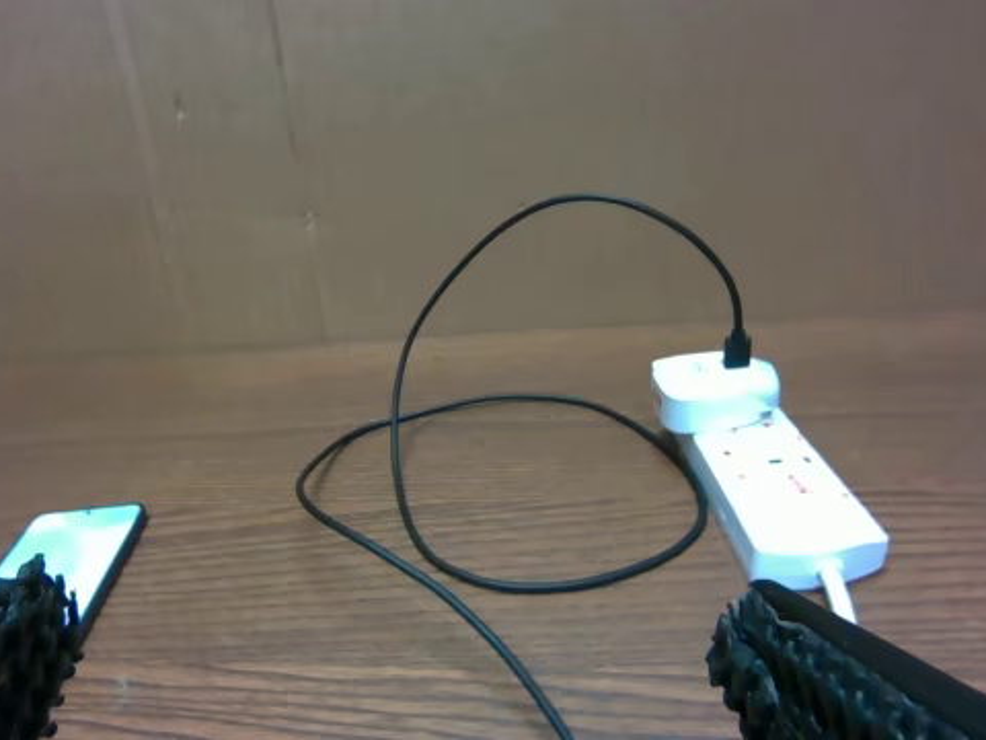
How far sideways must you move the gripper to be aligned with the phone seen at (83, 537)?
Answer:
About 7.9 in left, I think.
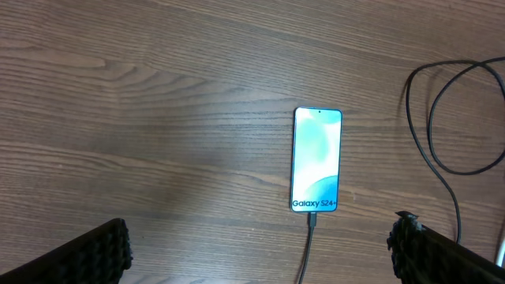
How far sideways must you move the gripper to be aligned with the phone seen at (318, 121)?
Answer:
About 3.8 in right, I think.
